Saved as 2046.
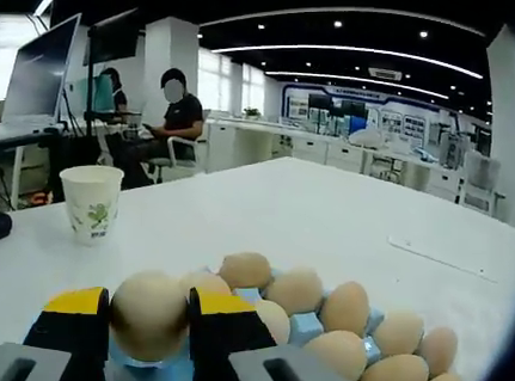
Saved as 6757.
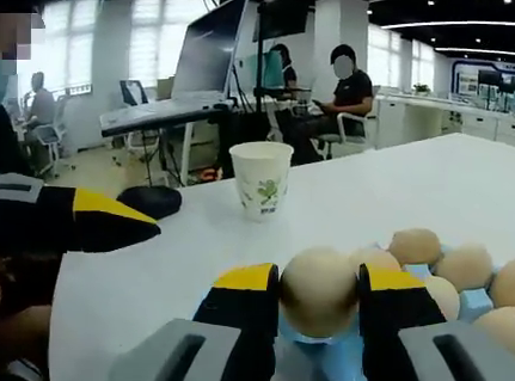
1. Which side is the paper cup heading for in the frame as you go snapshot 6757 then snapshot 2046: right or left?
Left
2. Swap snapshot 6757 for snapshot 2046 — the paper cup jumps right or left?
Left
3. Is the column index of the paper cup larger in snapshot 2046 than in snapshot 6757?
No
